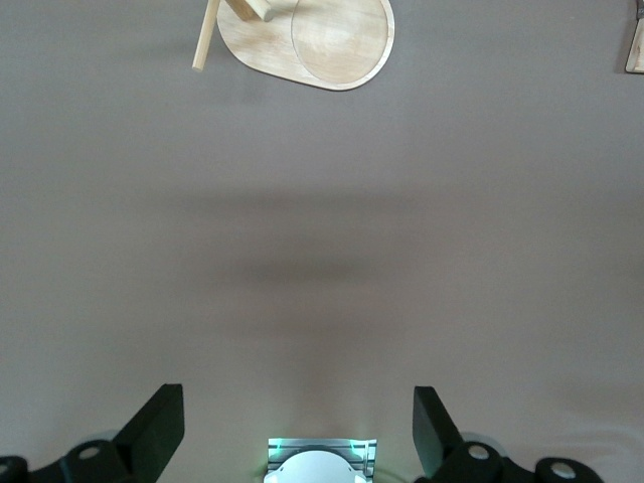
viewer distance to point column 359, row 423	68.9 cm
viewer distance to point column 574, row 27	48.8 cm
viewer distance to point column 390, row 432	69.8 cm
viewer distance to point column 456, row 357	64.8 cm
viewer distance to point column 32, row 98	49.5 cm
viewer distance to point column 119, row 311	60.0 cm
